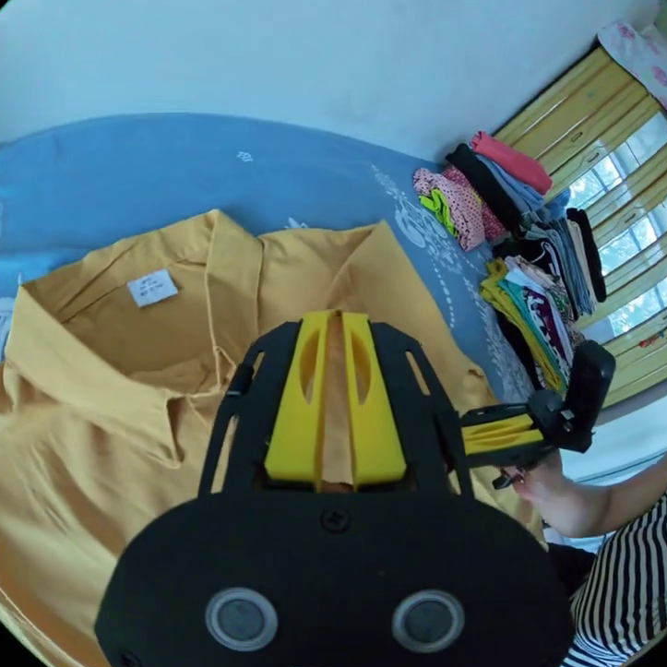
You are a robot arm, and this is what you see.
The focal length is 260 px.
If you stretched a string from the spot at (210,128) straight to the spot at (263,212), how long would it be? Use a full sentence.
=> A straight line from the spot at (210,128) to the spot at (263,212) would be 17.2 cm long.
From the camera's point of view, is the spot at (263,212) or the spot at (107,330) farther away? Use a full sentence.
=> Checking the spot at (107,330) against the spot at (263,212), the farther from the camera turns out to be the spot at (263,212).
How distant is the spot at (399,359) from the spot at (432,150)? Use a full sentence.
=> The actual distance between the spot at (432,150) and the spot at (399,359) is close to 98.2 cm.
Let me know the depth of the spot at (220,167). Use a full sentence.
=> From the look of it, the spot at (220,167) is 24.4 cm from the camera.
